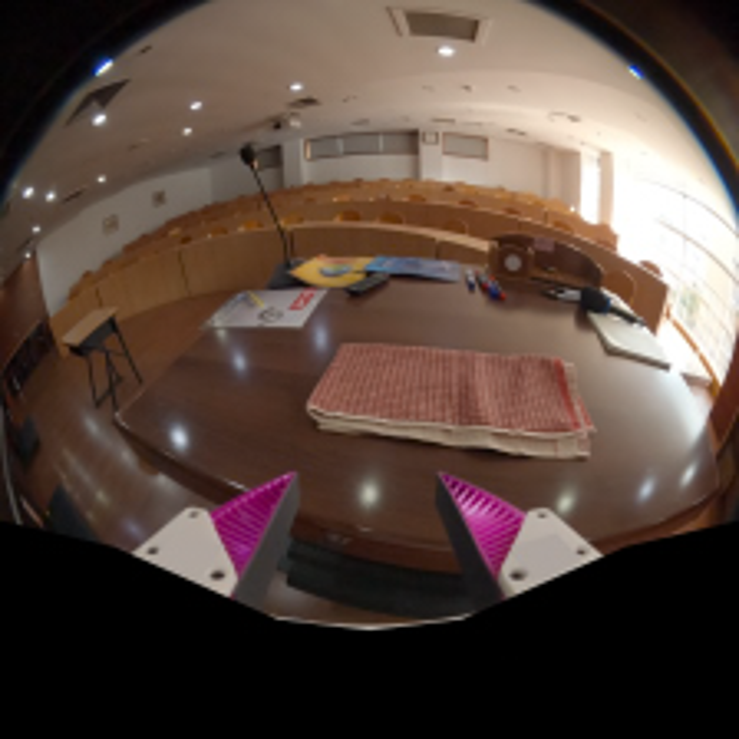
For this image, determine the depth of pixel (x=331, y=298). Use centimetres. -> 68.7 cm
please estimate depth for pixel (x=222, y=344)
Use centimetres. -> 54.1 cm
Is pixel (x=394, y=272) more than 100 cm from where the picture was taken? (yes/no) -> No
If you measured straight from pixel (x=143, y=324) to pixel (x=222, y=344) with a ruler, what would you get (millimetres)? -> 3617 mm
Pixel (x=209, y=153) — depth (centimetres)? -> 451.6 cm
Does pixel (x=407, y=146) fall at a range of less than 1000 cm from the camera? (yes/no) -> Yes
